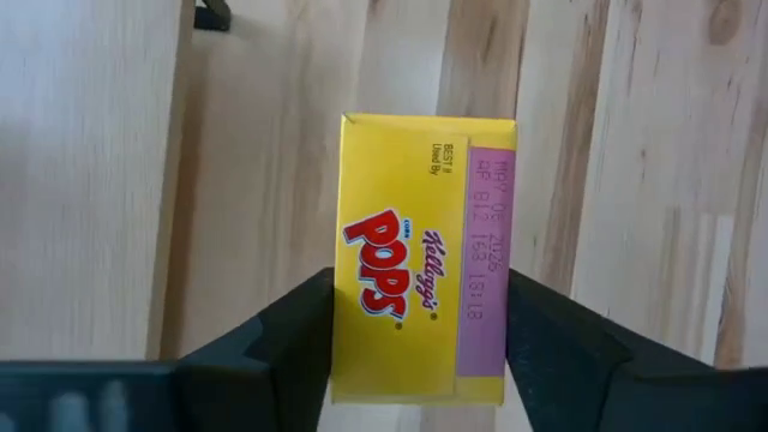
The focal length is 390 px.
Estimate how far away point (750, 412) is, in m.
0.041
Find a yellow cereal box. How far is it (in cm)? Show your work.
Location: (427, 166)
Opposite edges: (416, 402), (429, 117)
Span in pixels = √((429 − 416)² + (402 − 117)²) = 285 px
True span ≈ 6.8 cm
Distance from the camera = focal length × true span ÷ span in pixels = 390 × 6.8 ÷ 285 = 9.3 cm
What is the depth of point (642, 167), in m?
0.217
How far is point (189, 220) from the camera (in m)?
0.212
